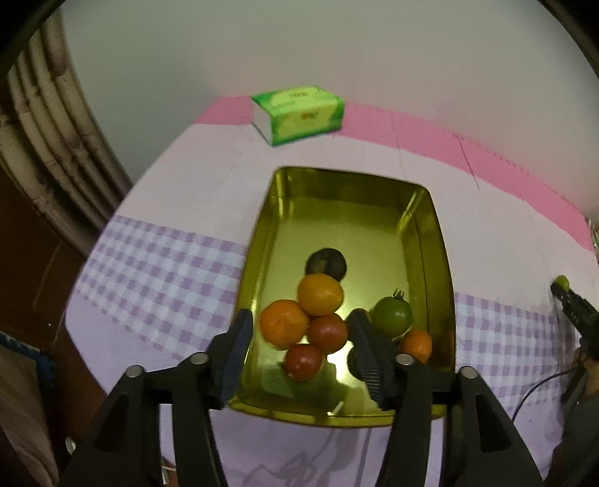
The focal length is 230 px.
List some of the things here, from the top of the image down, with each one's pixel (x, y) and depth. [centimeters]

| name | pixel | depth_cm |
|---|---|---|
| green tissue box | [286, 115] | 29.6 |
| gold metal tray | [387, 231] | 25.1 |
| dark round fruit | [331, 262] | 20.0 |
| orange fruit | [318, 294] | 17.2 |
| green tomato | [392, 315] | 17.6 |
| orange fruit | [283, 323] | 17.1 |
| dark round fruit | [329, 333] | 17.4 |
| orange fruit | [417, 343] | 15.7 |
| dark round fruit | [302, 362] | 16.2 |
| dark round fruit | [353, 368] | 18.1 |

